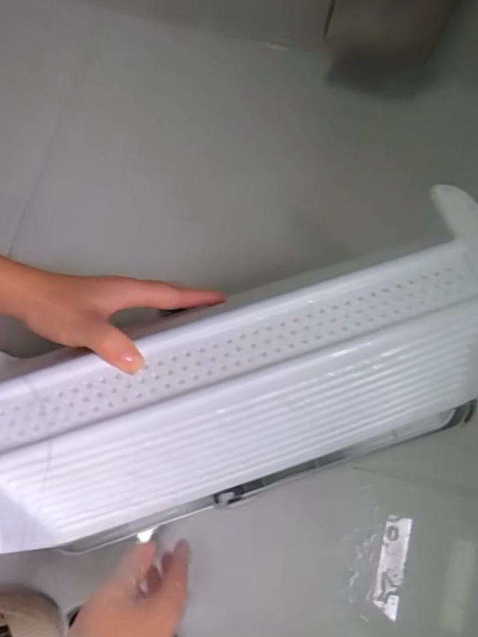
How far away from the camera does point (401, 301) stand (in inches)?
12.83

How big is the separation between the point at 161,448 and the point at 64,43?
2.079 feet

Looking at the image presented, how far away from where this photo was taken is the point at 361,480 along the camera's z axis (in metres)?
0.455

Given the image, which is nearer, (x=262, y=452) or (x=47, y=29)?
(x=262, y=452)

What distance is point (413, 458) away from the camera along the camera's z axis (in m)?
0.460

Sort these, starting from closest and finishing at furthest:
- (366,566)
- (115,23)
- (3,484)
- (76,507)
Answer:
(3,484)
(76,507)
(366,566)
(115,23)

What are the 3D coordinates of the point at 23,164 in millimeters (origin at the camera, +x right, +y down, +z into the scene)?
(-357, -246, 775)

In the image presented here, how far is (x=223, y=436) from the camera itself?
0.319 metres

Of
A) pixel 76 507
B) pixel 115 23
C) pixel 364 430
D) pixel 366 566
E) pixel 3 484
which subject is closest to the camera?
pixel 3 484

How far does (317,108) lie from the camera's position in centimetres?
67.1

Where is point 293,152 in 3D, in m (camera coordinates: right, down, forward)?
(0.082, -0.246, 0.726)

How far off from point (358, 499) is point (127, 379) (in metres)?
0.296

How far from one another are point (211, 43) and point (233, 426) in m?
0.542

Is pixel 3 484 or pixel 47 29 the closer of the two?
pixel 3 484

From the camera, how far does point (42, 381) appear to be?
29.6 cm

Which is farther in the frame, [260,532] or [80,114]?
[80,114]

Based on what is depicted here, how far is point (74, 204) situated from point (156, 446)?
612 mm

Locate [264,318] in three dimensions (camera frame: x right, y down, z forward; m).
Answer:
(0.018, 0.003, 0.315)

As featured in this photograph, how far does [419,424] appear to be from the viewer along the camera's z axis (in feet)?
1.468

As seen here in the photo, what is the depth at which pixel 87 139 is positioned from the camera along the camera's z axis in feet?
2.493

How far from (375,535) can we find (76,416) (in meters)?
0.337

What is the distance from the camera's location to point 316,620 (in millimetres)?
413

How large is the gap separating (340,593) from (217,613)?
0.420ft
